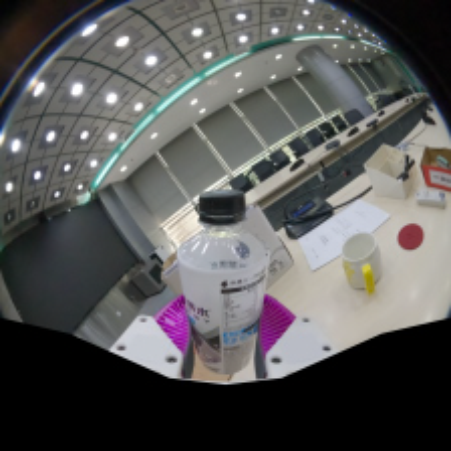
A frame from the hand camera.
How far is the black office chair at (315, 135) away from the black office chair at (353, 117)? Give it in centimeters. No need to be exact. roughly 233 centimetres
